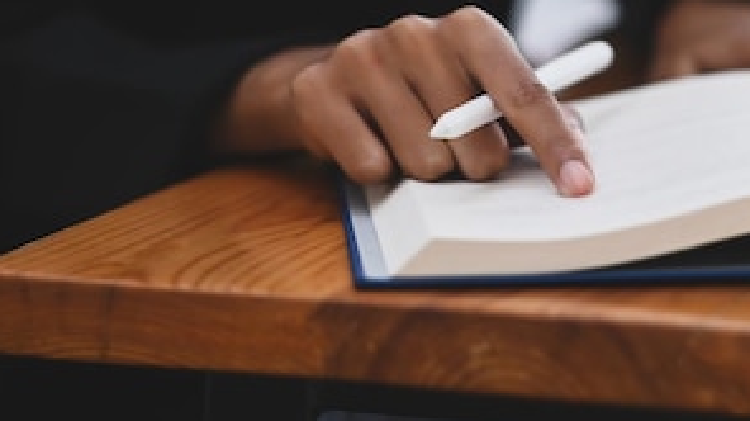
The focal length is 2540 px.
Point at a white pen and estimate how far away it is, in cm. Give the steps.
Position in the image: (546, 74)
Opposite edges: (429, 135), (611, 49)
Size in pixels = sqrt((611 - 429)**2 + (135 - 49)**2) = 201 px
Actual size ~ 6.5 cm
Depth = focal length * actual size / size in pixels = 2540 * 6.5 / 201 = 82.1 cm
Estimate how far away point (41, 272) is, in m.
0.711
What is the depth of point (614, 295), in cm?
69.0
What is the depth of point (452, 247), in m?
0.696
